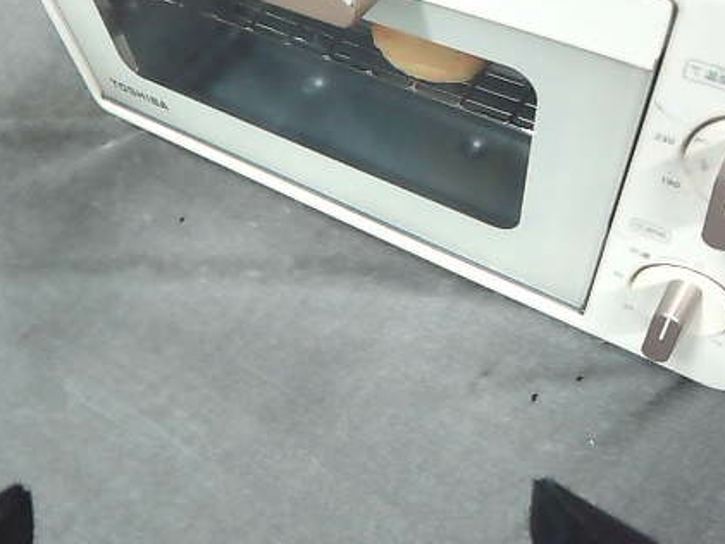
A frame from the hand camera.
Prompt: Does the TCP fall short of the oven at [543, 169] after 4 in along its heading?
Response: yep

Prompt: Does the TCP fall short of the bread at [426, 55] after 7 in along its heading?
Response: yep

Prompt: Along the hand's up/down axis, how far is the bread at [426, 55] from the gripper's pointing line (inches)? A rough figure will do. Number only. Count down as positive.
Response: -2

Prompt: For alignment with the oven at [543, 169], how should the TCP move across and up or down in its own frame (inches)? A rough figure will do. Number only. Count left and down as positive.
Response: (-4, -1)

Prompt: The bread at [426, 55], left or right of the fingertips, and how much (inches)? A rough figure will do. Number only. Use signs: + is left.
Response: -2

